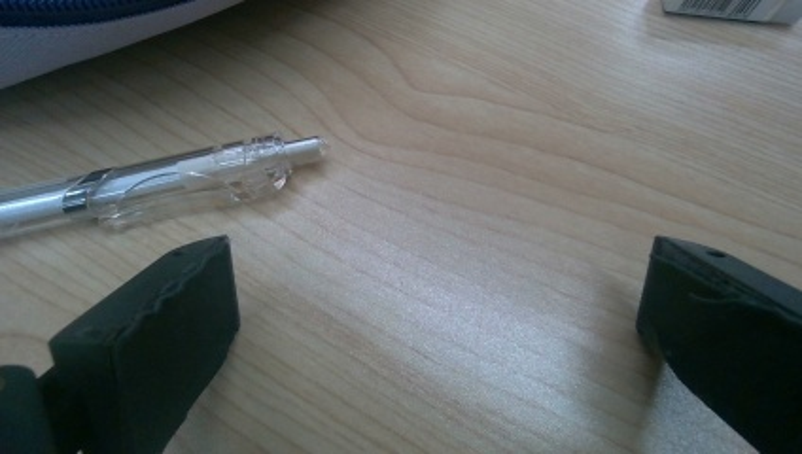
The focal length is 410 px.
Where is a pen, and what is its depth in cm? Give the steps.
Position in the image: (222, 174)
Endpoints: (156, 160), (167, 214)
Apparent size = sqrt((167 - 156)**2 + (214 - 160)**2) = 55 px
Physical size ~ 1.5 cm
Depth = focal length * physical size / apparent size = 410 * 1.5 / 55 = 11.2 cm
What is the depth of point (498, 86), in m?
0.130
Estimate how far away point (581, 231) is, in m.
0.107
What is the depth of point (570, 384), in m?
0.091
